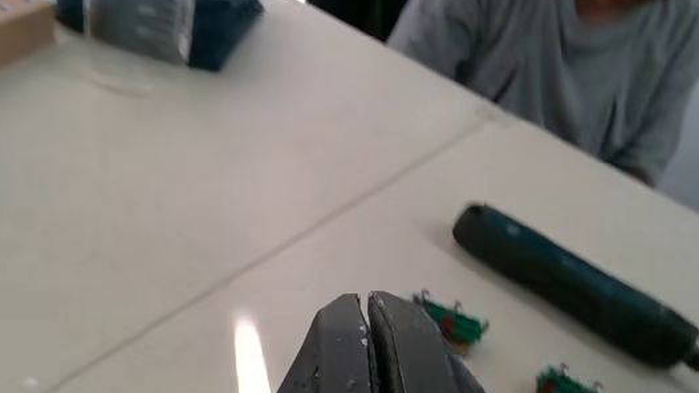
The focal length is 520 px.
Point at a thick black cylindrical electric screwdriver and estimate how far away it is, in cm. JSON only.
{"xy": [622, 315], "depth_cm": 34.4}
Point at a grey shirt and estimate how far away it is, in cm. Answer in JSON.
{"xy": [492, 20], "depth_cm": 81.9}
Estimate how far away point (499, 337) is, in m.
0.334
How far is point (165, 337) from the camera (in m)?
0.262
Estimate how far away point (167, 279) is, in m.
0.292
